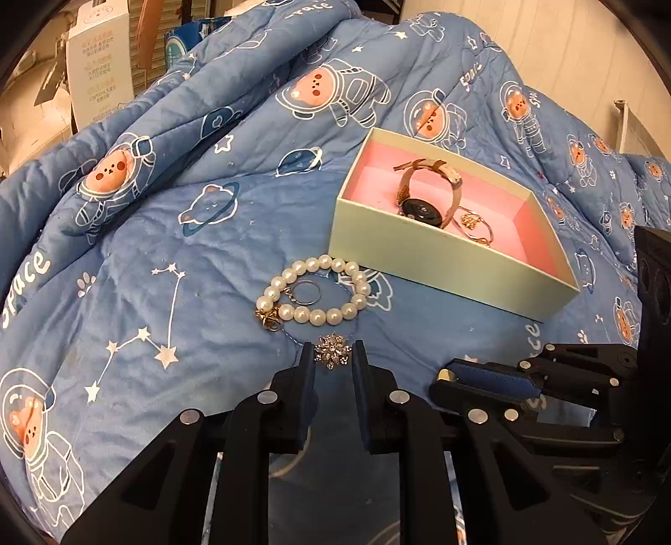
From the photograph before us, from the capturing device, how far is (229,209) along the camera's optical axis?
190 mm

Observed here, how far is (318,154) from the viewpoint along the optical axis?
0.794 ft

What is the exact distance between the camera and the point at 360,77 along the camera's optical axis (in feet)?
0.634

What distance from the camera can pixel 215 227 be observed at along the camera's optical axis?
0.175 meters

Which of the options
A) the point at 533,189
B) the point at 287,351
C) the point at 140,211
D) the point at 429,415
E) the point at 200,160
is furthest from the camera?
the point at 533,189

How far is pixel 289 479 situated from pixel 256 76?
0.308 m

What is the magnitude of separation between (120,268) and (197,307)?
2.94 inches

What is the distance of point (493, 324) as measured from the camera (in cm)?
16.2

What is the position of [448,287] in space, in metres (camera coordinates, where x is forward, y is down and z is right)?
(0.170, 0.004, 0.081)

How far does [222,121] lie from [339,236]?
16.3 cm

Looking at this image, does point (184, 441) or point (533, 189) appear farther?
point (533, 189)

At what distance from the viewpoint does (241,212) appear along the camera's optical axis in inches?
7.50

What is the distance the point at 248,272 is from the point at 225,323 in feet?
0.129

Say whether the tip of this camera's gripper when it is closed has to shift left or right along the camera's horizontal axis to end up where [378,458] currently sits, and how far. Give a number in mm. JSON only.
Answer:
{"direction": "right", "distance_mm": 22}

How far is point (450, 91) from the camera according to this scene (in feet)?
0.765

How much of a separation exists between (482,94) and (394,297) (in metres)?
0.347

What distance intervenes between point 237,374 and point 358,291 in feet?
0.288

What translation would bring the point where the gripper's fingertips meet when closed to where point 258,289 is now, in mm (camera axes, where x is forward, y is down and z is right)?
(23, -30, -47)

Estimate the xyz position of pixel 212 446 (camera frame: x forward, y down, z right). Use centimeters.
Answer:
(6.3, 5.2, -3.9)

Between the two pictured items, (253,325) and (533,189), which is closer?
(253,325)

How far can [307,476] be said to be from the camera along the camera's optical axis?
94 millimetres

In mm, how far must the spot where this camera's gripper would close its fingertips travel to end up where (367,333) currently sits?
27

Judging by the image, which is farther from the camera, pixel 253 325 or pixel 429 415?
pixel 253 325

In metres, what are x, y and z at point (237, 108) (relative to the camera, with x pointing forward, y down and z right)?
(0.192, -0.166, -0.093)

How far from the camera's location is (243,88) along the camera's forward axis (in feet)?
0.593

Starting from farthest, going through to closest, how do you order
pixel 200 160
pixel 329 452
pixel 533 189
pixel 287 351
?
pixel 533 189 > pixel 200 160 > pixel 287 351 > pixel 329 452

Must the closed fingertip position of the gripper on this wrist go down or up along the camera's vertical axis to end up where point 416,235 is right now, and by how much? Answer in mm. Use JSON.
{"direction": "up", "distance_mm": 62}
